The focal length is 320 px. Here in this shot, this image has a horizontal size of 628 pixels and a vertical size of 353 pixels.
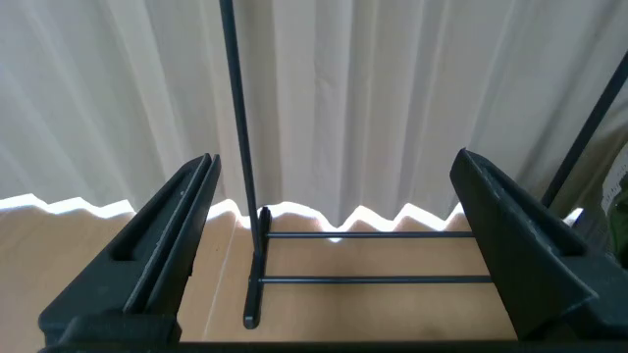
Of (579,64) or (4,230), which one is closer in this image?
(579,64)

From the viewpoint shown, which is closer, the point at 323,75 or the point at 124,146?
the point at 323,75

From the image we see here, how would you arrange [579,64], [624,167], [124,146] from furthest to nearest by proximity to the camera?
[124,146] → [579,64] → [624,167]

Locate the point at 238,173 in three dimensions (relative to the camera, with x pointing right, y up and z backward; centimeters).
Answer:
(-22.7, 1.0, -98.5)

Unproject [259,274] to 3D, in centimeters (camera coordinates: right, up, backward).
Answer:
(-14.8, -27.5, -89.2)

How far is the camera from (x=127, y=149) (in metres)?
0.949

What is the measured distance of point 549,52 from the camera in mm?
754

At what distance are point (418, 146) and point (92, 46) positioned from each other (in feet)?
2.929

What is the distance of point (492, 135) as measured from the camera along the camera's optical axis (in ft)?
2.980

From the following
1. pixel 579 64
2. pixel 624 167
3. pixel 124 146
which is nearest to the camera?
pixel 624 167

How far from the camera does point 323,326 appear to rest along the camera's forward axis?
80.3 centimetres

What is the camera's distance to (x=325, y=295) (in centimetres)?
87.1

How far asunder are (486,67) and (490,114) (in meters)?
0.155

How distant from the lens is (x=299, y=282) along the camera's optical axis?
89.4 centimetres

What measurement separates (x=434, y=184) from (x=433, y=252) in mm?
210

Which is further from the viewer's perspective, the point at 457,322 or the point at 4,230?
the point at 4,230

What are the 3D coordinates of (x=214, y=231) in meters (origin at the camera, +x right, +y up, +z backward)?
(-0.324, -0.184, -1.050)

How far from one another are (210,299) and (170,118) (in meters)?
0.510

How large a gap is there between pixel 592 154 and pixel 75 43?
138.7 centimetres

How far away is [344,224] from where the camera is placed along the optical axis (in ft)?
3.462

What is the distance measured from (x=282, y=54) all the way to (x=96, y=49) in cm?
45.7

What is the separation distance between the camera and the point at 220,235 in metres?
1.038

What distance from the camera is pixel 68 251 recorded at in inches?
39.07
